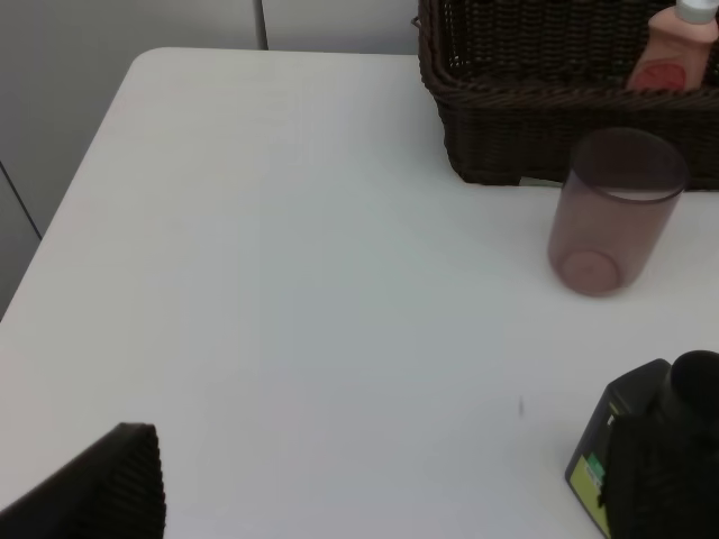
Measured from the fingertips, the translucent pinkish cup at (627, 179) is 34 cm away.
